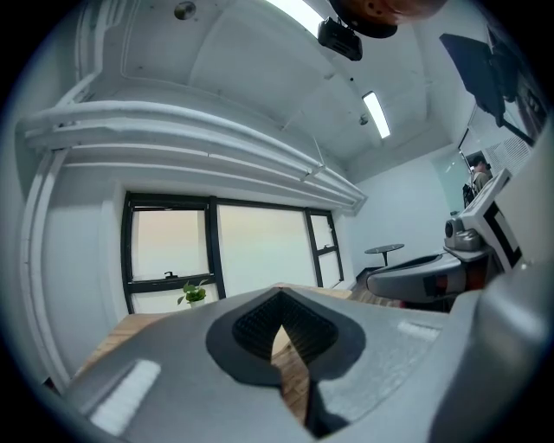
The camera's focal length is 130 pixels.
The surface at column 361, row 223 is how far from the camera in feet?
The depth is 10.0 ft.
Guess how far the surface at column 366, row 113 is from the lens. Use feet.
Around 5.7 ft.
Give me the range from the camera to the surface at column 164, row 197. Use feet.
I'd estimate 3.5 ft.
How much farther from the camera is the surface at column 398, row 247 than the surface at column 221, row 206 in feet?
0.8 ft.
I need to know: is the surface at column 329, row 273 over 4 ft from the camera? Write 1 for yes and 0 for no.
1
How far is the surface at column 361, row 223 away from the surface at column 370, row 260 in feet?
3.2 ft
